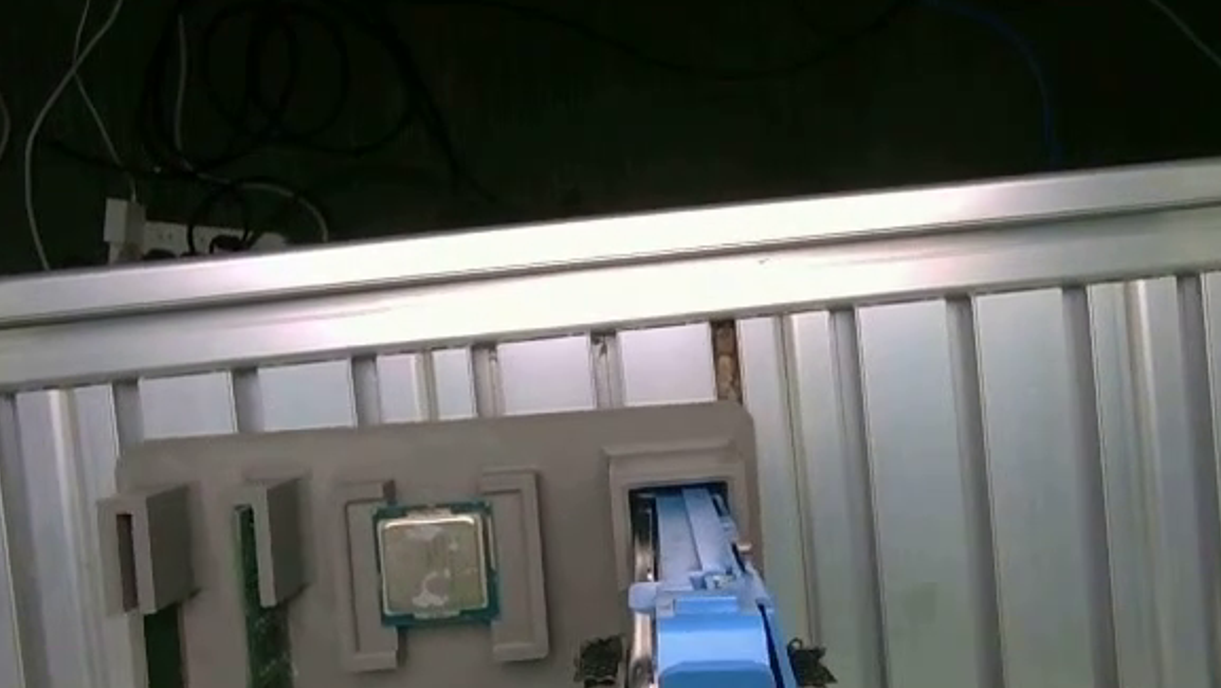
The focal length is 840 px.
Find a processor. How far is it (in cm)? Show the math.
Position in the image: (434, 564)
Opposite edges: (377, 569), (493, 561)
Size in the image = sqrt((493 - 377)^2 + (569 - 561)^2) = 116 px
Actual size: about 3.6 cm
Distance = focal length * actual size / size in the image = 840 * 3.6 / 116 = 26.1 cm
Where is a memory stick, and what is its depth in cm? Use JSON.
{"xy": [271, 661], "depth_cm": 25.5}
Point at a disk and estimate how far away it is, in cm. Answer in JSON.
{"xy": [693, 526], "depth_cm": 20.4}
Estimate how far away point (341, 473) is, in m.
0.27
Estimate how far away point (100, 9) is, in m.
1.08
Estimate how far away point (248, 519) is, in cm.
24.7
